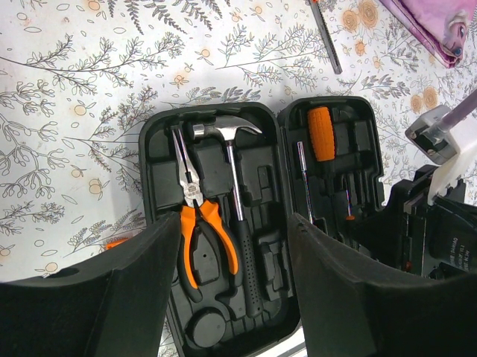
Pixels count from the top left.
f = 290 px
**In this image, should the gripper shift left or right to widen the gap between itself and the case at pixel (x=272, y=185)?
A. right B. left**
B

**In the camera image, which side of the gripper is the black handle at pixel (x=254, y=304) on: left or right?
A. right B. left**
A

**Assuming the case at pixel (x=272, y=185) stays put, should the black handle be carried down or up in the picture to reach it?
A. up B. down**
A

